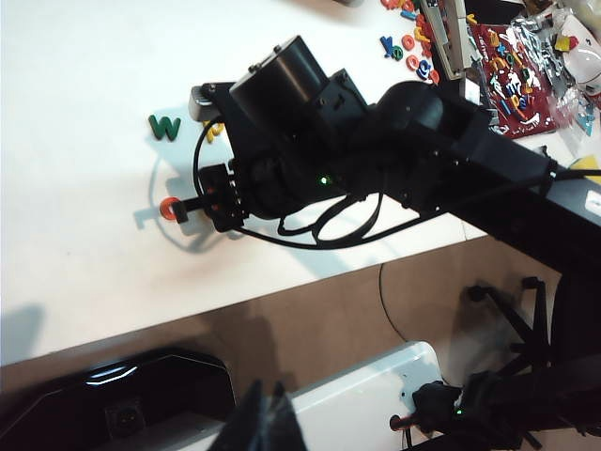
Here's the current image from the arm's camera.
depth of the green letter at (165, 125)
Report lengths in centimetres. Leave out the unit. 45.3
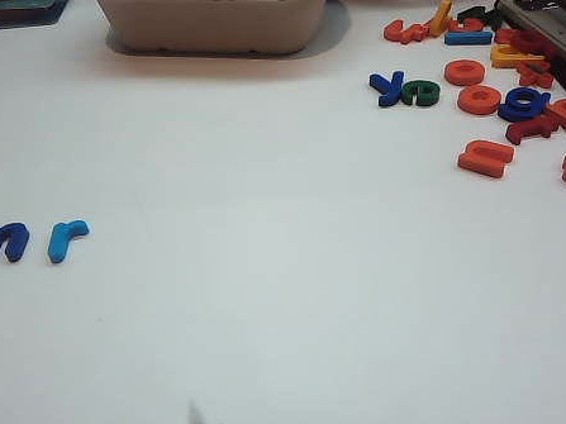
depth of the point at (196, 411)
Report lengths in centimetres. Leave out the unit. 21.2
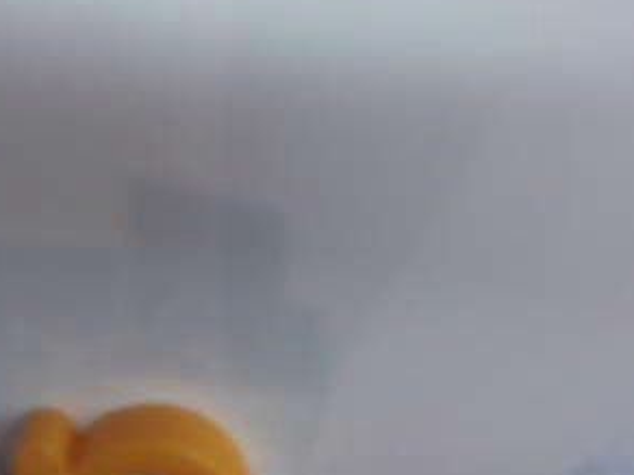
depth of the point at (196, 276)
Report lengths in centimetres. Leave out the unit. 9.2
